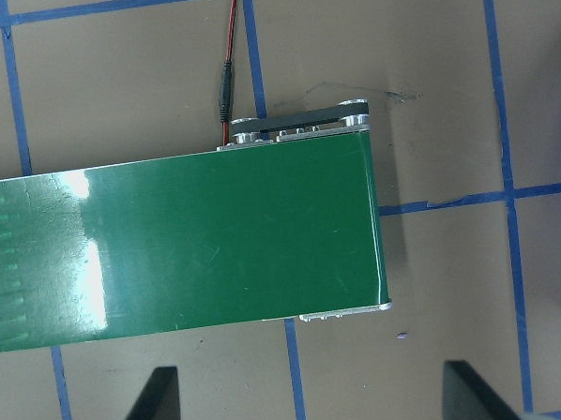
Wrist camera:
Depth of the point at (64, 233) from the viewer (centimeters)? 37.2 centimeters
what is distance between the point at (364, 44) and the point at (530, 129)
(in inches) 7.4 inches
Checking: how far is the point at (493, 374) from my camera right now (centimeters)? 44.9 centimeters
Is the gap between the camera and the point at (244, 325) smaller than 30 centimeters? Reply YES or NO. NO
